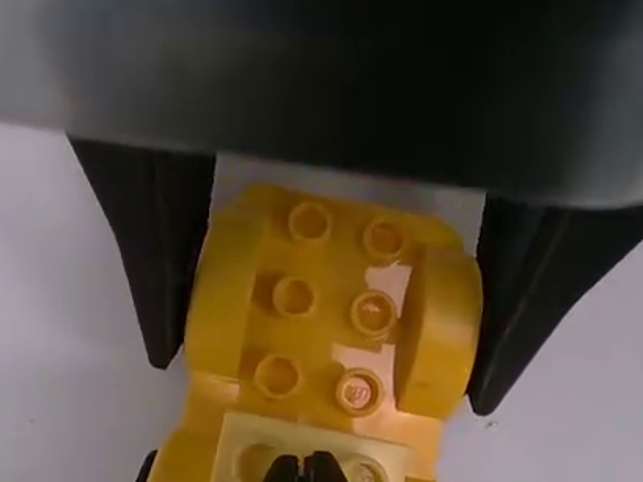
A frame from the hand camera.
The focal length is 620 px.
Quick one: depth of the pale yellow brick at [293, 440]? No need to be exact.
~11 centimeters.
Compute the depth of the surface at [337, 473] in camera coordinates. No need to be exact.
~8 centimeters.
So how far is the pale yellow brick at [293, 440] from the surface at [337, 473]? No need to be exact.
~3 centimeters.
Need depth of the surface at [192, 437] from the camera. No need to be exact.
~11 centimeters.
